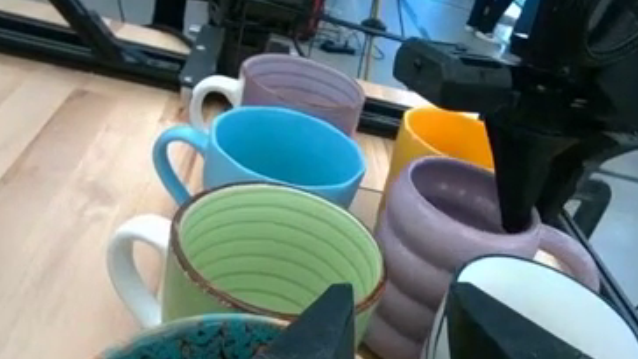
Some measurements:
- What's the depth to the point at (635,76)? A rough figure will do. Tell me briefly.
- That's 25 centimeters.
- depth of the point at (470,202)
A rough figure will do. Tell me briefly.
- It's about 34 centimeters away.
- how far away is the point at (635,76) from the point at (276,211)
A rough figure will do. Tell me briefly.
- That's roughly 18 centimeters.
